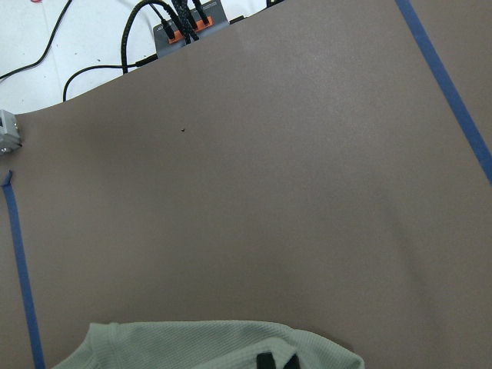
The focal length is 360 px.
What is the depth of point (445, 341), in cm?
24.8
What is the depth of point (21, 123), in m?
0.35
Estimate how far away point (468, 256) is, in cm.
25.6
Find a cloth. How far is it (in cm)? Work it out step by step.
Position in the image: (173, 345)
Edge pixels: (81, 344), (337, 344)
Apparent span = 337 − 81 = 256 px
Actual span ≈ 21.1 cm
Depth = focal length × actual span ÷ apparent span = 360 × 21.1 ÷ 256 = 29.7 cm
